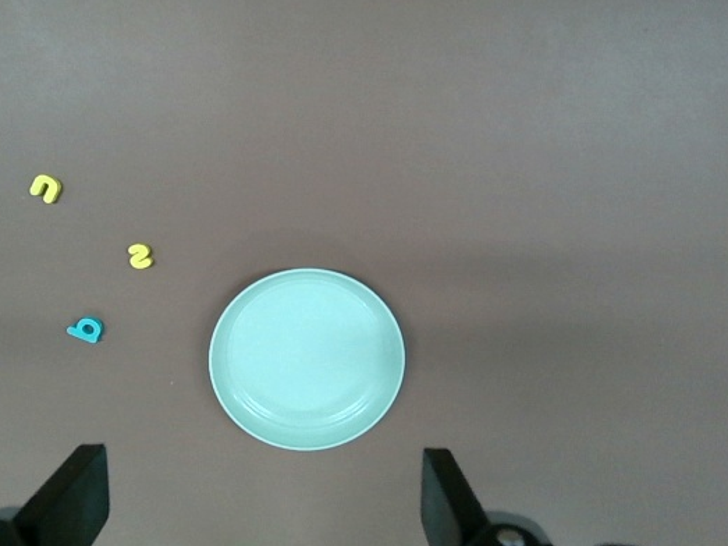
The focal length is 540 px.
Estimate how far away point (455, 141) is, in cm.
52.1
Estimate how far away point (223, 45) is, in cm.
49.6
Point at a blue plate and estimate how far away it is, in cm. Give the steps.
Location: (306, 348)
Endpoints: (209, 359), (404, 359)
Span in pixels = 404 - 209 = 195 px
True span ≈ 19.8 cm
Distance from the camera = focal length · true span / span in pixels = 540 · 19.8 / 195 = 54.8 cm
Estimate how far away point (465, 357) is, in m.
0.58
